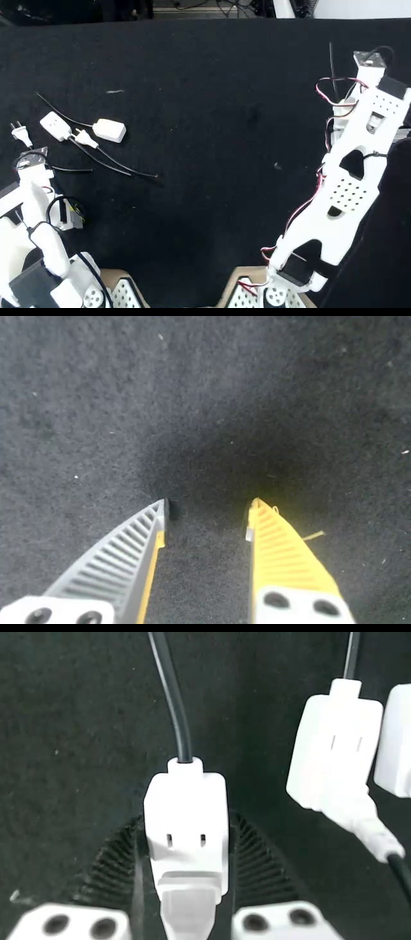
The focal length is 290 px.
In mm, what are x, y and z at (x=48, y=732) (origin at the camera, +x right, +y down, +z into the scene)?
(-73, -23, 139)

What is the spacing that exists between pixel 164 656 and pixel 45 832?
113 mm

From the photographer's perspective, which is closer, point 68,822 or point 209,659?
point 209,659

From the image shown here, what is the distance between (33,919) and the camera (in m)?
0.072

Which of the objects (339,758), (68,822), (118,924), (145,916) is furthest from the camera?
(145,916)

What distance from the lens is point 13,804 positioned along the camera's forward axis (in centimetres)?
15.0

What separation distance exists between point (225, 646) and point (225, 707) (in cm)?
2.6

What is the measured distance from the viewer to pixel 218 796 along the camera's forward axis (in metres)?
0.111

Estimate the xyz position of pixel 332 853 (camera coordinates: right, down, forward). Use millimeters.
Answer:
(72, 39, 162)

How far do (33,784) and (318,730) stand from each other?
13.8 cm

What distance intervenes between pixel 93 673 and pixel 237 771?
8.1 centimetres

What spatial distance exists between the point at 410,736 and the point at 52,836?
7.05 inches

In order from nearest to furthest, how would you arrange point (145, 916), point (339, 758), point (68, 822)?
point (339, 758) < point (68, 822) < point (145, 916)

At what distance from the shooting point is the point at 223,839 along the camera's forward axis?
11.3cm

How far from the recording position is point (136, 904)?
0.085 metres

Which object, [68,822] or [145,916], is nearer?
[68,822]

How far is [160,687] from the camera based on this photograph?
5.23 inches

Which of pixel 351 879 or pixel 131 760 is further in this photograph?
pixel 351 879

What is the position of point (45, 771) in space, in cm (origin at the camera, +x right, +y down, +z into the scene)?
(-7.7, -0.6, 14.5)

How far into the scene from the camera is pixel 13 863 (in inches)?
6.33

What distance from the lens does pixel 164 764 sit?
0.145 metres

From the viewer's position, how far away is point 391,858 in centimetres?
9.7

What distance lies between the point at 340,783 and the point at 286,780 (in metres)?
0.027
